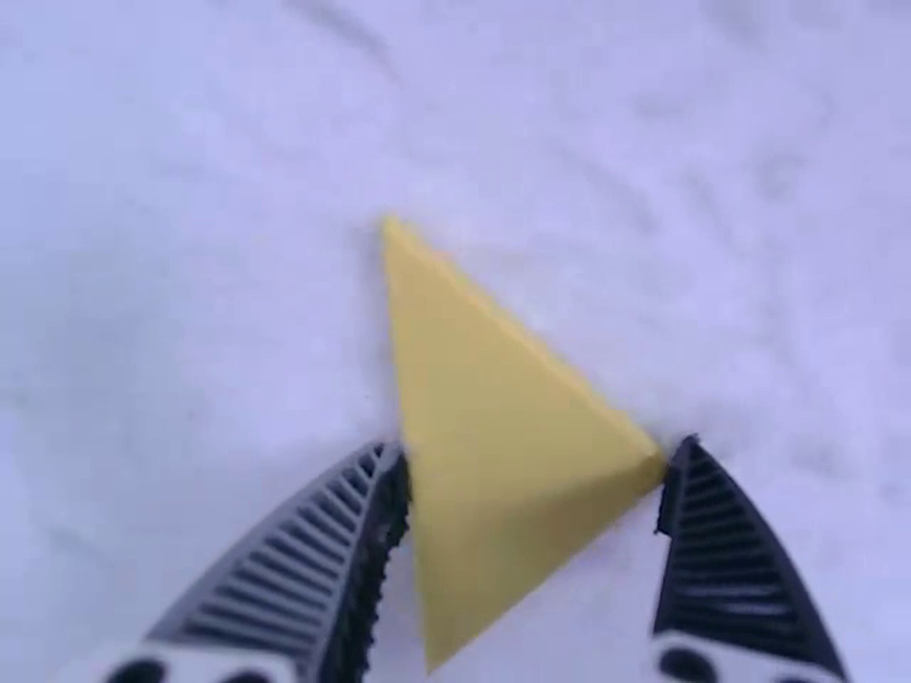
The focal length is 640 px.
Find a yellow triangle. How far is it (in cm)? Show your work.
Pixel: (527, 466)
Endpoints: (407, 444), (628, 421)
Apparent size = sqrt((628 - 407)**2 + (444 - 421)**2) = 222 px
True size ~ 4.0 cm
Distance from the camera = focal length * true size / apparent size = 640 * 4.0 / 222 = 11.5 cm
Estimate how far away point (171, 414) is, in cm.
12.8
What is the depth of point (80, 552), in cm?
14.4
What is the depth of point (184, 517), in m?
0.138
